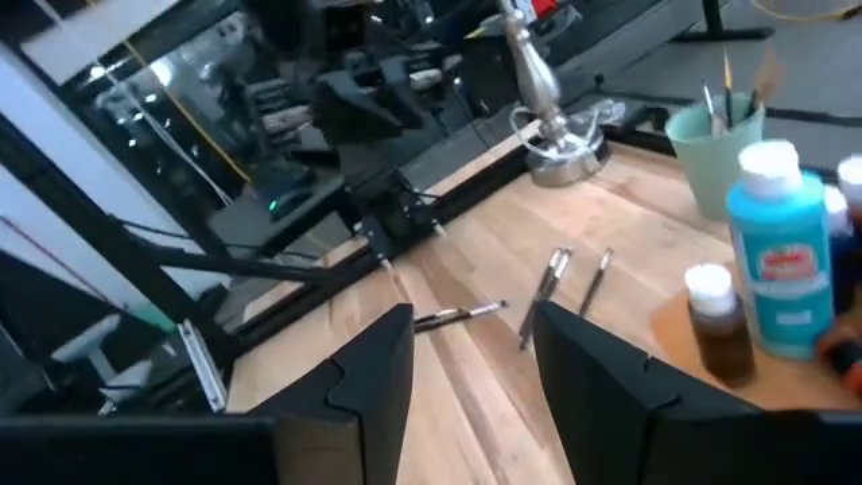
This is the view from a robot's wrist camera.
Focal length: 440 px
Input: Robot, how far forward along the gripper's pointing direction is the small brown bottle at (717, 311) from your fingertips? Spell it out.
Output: One hundred fifty-four millimetres
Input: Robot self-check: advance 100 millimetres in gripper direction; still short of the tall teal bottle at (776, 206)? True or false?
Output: True
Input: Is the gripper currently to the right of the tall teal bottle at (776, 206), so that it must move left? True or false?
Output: False
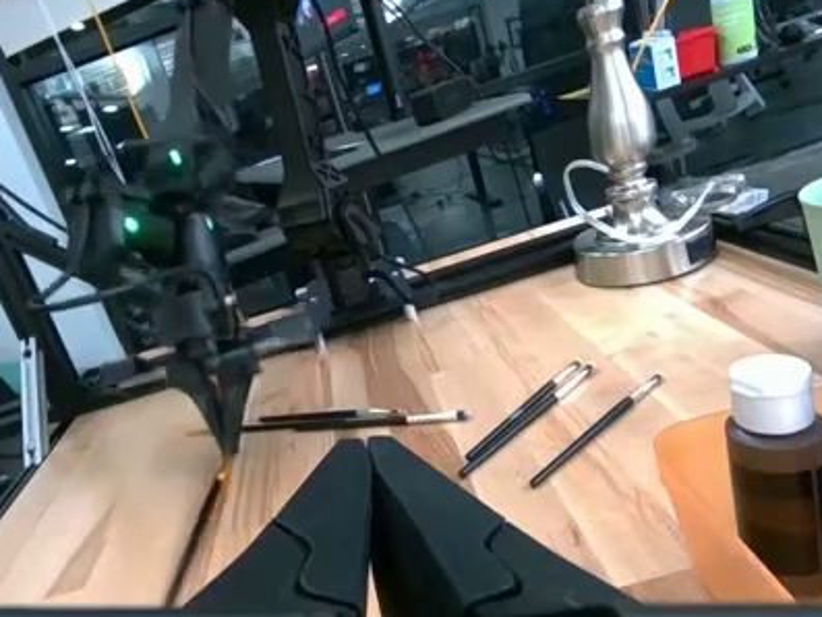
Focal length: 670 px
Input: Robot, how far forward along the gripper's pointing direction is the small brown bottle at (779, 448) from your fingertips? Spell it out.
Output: One hundred twenty-five millimetres
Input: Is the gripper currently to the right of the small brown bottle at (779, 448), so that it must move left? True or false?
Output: False
